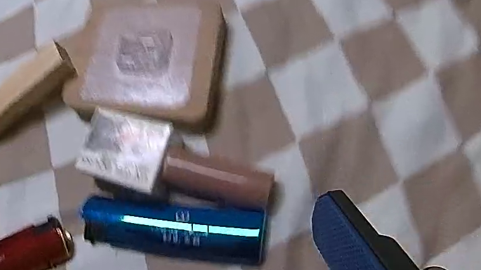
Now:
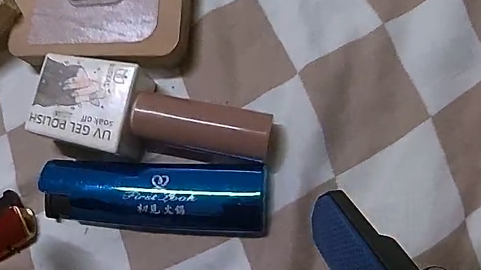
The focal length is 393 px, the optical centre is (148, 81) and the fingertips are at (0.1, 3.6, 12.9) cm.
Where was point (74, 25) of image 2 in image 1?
[121, 87]
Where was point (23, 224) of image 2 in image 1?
[63, 245]
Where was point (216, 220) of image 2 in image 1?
[223, 251]
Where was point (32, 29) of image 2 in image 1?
[84, 85]
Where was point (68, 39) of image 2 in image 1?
[116, 98]
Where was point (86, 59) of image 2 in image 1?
[130, 116]
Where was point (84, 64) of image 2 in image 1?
[128, 120]
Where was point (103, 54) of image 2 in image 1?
[144, 113]
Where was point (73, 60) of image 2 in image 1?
[119, 116]
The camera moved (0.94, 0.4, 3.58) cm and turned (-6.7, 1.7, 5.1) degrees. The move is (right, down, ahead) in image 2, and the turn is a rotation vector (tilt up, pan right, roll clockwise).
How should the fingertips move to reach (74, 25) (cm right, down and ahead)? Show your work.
Same point in image 1: (121, 87)
Lens distortion: small
With the camera's turn undone = (121, 87) rotated by (6.7, -1.7, -5.1) degrees = (108, 44)
Disparity in x = 108 - 74 = 34 px
Pixels from centre = 108 - 148 = -40 px
Depth = (focal length · move right - pixels from centre · move ahead) / disparity = (393 · 0.94 - (-40) · 3.58) / 34 = (369.42 - (-143.2)) / 34 = 512.62 / 34 = 15.1 cm
Right of the camera = (x - centre x) · depth / focal length = (74 - 148) · 15.1 / 393 = -2.8 cm
Down from the camera = (y - centre y) · depth / focal length = (25 - 81) · 15.1 / 393 = -2.2 cm
From the fingertips = (right, down, depth) - fingertips = (-2.8, -2.2, 15.1) - (0.1, 3.6, 12.9) = (-2.9, -5.8, 2.2) cm
Would the fingertips close on that exact spot? no
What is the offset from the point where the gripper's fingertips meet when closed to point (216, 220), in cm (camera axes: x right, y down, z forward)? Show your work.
Same point in image 1: (223, 251)
Lens distortion: too large to triangulate
Depth by eye ≈ 11.5 cm
Right of the camera ≈ 2.1 cm
Down from the camera ≈ 4.3 cm
From the fingertips = (right, down, depth) - fingertips = (2.1, 4.3, 11.5) - (0.1, 3.6, 12.9) = (2.0, 0.7, -1.4) cm
Would the fingertips close on that exact spot? yes
